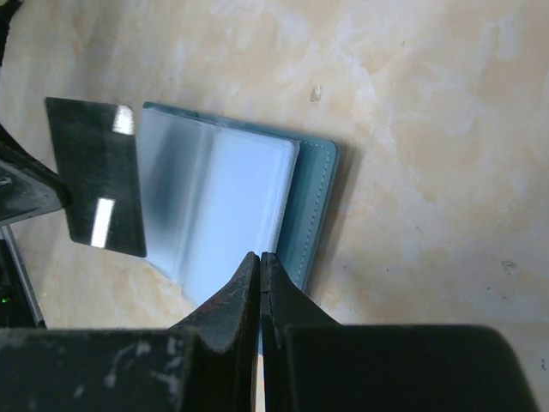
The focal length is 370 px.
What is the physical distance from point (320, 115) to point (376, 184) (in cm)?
4.2

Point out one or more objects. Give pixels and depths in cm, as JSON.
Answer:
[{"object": "dark credit card", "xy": [98, 176], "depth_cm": 19.8}]

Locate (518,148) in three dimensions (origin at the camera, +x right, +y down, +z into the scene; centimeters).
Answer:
(7.9, -1.9, 12.0)

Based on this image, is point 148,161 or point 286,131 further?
point 148,161

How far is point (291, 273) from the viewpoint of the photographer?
6.62 inches

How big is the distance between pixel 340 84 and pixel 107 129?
116 millimetres

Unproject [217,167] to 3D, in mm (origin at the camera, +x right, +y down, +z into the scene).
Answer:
(-30, -20, 194)

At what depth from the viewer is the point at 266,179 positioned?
0.171m

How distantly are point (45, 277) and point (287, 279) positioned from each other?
0.366 meters

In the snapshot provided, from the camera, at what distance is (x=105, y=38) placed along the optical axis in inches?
11.87

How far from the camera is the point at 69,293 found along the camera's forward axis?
1.114 ft

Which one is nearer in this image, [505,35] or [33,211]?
[505,35]

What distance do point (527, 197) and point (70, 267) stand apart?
1.156 feet

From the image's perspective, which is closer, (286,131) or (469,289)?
(469,289)

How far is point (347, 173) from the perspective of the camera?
15.9 centimetres

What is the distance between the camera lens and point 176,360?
3.2 centimetres

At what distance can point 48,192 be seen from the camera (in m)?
0.206

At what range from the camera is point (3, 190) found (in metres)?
0.213
